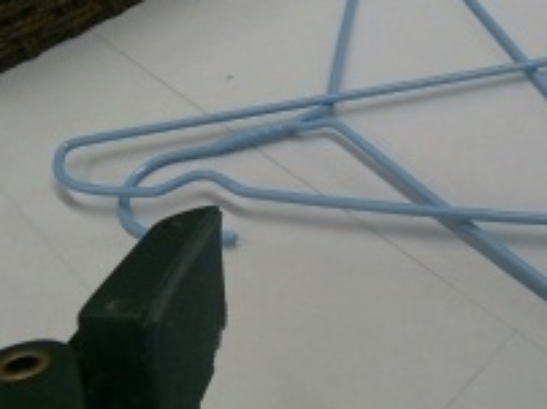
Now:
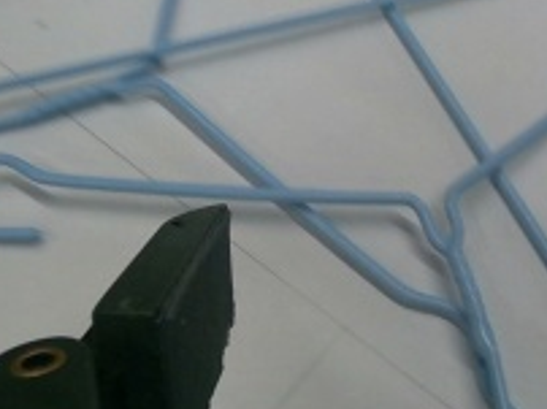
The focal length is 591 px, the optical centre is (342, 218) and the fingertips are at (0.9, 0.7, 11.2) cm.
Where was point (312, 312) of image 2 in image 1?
[483, 315]
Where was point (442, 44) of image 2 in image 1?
out of view
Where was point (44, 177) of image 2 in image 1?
[243, 190]
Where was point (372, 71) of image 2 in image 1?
[521, 120]
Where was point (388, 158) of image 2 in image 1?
[543, 189]
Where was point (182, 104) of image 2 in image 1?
[355, 140]
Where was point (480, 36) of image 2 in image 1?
out of view
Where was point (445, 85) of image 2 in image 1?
out of view
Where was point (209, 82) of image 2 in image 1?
[376, 125]
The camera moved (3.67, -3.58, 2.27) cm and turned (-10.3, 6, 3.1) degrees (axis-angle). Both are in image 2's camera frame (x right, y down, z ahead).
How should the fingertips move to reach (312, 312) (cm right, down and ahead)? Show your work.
In image 1: (483, 315)
Lens distortion: small
Corrected for the turn = (483, 315) rotated by (10.3, -6, -3.1) degrees = (420, 201)
Shift in y = 201 − 312 = -111 px
Pixels from centre = 201 − 218 = -17 px
Depth = (focal length × move down − pixels from centre × move ahead) / shift = (591 × (-3.58) − (-17) × 2.27) / (-111) = (-2115.78 − (-38.59)) / (-111) = -2077.19 / (-111) = 18.7 cm
Right of the camera = (x − centre x) × depth / focal length = (312 − 342) × 18.7 / 591 = -0.9 cm
Down from the camera = (y − centre y) × depth / focal length = (312 − 218) × 18.7 / 591 = 3.0 cm
From the fingertips = (right, down, depth) − fingertips = (-0.9, 3.0, 18.7) − (0.9, 0.7, 11.2) = (-1.8, 2.3, 7.5) cm
Is that point where the fingertips would close? no
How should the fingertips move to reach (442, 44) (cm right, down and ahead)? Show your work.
In image 1: out of view, so can't triangulate
Depth ≈ 24.1 cm
Right of the camera = (x − centre x) × depth / focal length = (442 − 342) × 24.1 / 591 = 4.1 cm
Down from the camera = (y − centre y) × depth / focal length = (44 − 218) × 24.1 / 591 = -7.1 cm
From the fingertips = (right, down, depth) − fingertips = (4.1, -7.1, 24.1) − (0.9, 0.7, 11.2) = (3.2, -7.8, 12.9) cm
Is that point where the fingertips would close? no
